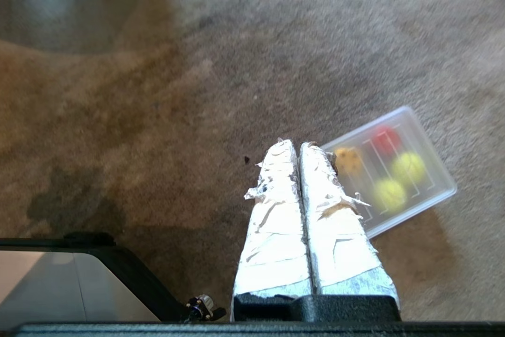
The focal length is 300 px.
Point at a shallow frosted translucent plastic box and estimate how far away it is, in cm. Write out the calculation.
Location: (391, 169)
Endpoints: (367, 123), (414, 214)
Apparent span = √((414 - 367)² + (214 - 123)²) = 102 px
Real span ≈ 18.2 cm
Depth = focal length · real span / apparent span = 300 · 18.2 / 102 = 53.5 cm
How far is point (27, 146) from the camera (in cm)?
62.6
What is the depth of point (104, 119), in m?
0.633
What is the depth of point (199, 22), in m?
0.665
